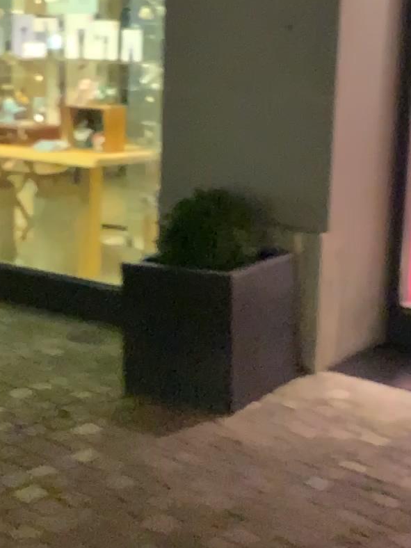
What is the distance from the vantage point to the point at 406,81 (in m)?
4.82

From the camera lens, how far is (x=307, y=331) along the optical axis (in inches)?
178

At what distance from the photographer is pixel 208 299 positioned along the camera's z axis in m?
4.07

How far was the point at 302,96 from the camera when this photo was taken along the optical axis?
4427 mm

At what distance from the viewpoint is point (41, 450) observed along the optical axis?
12.1ft

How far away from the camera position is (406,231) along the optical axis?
487 cm

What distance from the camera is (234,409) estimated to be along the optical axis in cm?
410

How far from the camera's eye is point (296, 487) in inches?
135

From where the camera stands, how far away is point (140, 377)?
4.16m
